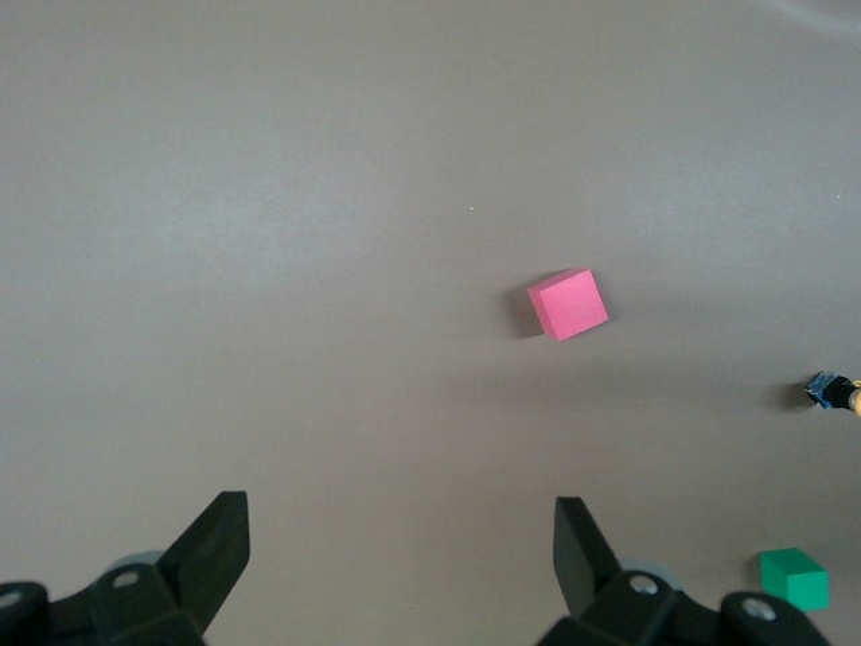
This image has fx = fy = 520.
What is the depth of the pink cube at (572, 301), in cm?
55.2
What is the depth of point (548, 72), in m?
0.580
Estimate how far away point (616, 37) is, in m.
0.577
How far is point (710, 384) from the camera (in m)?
0.636
